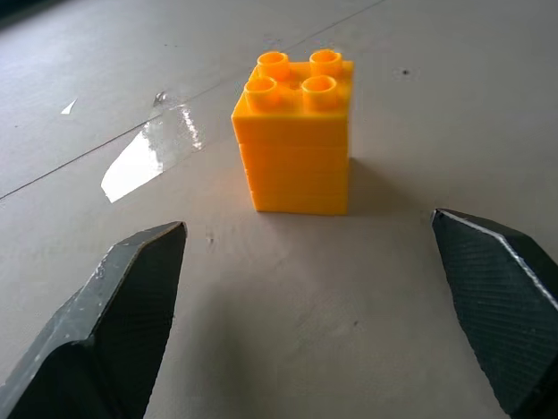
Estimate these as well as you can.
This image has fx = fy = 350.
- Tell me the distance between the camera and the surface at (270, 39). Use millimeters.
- From the lens, the surface at (270, 39) is about 227 millimetres away.
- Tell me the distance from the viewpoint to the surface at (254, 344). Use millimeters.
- The distance from the camera to the surface at (254, 344) is 95 millimetres.
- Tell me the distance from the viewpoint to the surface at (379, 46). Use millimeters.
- The estimated depth of the surface at (379, 46) from the camera is 200 millimetres.
